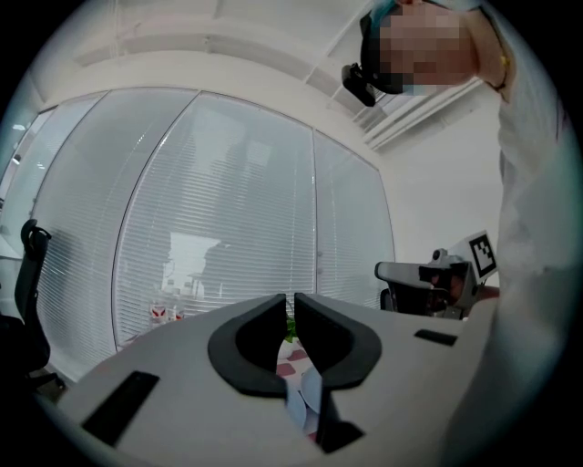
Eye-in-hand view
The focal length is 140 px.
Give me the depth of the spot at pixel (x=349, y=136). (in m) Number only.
1.432
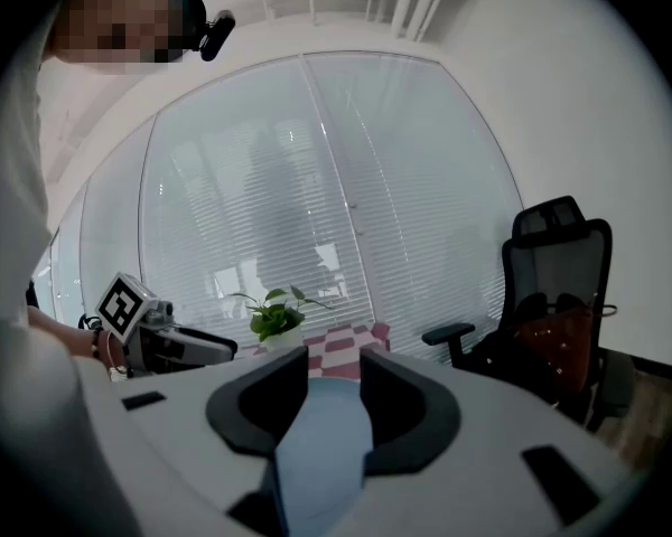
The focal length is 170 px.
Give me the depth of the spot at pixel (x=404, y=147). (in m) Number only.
0.655
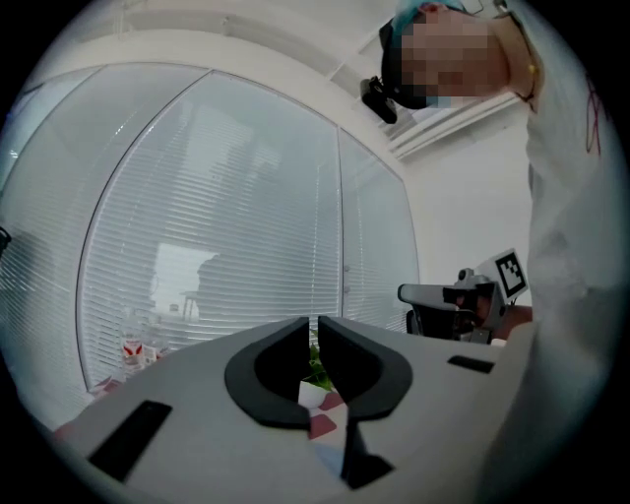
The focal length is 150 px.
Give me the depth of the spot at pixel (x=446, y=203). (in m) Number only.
1.330
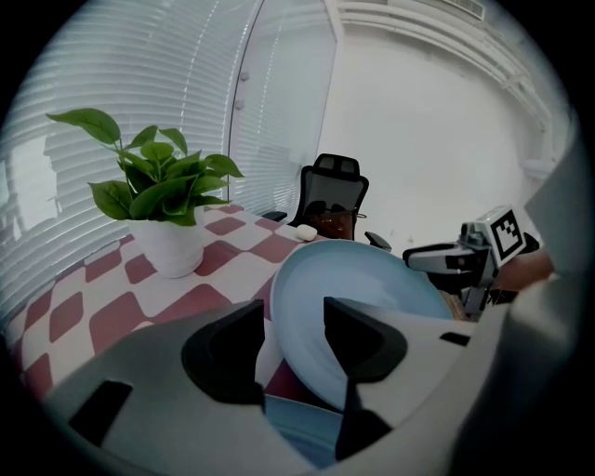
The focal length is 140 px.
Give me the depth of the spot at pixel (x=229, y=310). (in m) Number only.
0.069
